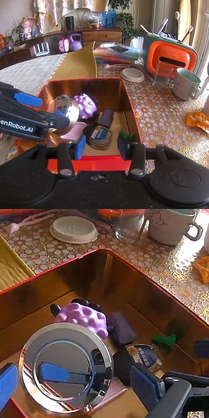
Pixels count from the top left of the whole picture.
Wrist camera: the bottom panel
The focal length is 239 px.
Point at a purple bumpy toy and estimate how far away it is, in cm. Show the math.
Position in the image: (83, 318)
Edge pixels: (60, 311), (106, 326)
Apparent span = sqrt((106 - 60)^2 + (326 - 311)^2) = 48 px
True span: about 4.5 cm
Depth = focal length * true span / apparent span = 239 * 4.5 / 48 = 22.4 cm
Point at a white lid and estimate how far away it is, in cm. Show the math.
Position in the image: (74, 229)
Edge pixels: (49, 230), (97, 230)
Apparent span = 97 - 49 = 48 px
True span: about 8.3 cm
Depth = focal length * true span / apparent span = 239 * 8.3 / 48 = 41.3 cm
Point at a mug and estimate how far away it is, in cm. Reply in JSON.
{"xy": [170, 221], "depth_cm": 36.5}
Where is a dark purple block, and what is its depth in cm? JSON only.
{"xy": [123, 327], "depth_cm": 24.6}
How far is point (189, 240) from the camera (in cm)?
43.8
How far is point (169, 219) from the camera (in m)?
0.36
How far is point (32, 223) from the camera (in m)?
0.41
